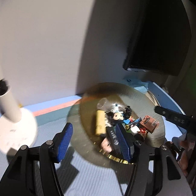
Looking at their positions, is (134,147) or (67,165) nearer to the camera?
(134,147)

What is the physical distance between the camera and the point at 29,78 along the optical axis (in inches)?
8.13

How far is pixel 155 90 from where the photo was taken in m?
0.463

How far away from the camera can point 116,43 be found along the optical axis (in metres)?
0.280

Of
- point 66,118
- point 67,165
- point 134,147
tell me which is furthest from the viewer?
point 66,118

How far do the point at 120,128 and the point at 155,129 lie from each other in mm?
225

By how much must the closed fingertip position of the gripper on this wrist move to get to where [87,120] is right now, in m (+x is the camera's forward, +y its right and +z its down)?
(0.108, -0.020, 0.022)

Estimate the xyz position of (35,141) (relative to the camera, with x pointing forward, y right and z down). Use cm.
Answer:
(17.7, -15.7, 11.0)

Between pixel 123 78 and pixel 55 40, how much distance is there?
34.8cm

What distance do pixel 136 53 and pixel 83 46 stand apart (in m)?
0.150

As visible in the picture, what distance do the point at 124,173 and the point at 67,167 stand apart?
0.457 ft

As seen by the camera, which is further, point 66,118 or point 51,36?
point 66,118

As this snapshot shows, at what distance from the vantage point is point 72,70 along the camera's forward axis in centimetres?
27.4

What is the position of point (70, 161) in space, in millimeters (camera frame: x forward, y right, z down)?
(170, -62, 145)

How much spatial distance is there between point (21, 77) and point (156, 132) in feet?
1.419

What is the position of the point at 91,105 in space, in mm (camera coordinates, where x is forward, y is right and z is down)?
(282, -20, 24)

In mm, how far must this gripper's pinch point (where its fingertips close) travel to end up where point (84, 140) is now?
119

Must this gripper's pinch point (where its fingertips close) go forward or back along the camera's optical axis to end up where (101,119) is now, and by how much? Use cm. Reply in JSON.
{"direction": "forward", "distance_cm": 11.6}

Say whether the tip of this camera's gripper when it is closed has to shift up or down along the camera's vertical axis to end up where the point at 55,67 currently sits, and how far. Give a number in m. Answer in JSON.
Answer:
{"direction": "up", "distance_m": 0.128}

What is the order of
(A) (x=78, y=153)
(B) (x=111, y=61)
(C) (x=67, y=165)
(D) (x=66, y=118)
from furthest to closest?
(B) (x=111, y=61), (D) (x=66, y=118), (A) (x=78, y=153), (C) (x=67, y=165)

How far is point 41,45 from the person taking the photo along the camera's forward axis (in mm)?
173

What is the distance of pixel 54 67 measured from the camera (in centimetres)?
23.4

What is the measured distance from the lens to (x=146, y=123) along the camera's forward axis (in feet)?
0.862

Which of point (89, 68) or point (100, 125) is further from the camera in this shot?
point (89, 68)

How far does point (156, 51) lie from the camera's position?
0.246 metres

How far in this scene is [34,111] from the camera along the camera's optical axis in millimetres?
246

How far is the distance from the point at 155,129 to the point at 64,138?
0.919ft
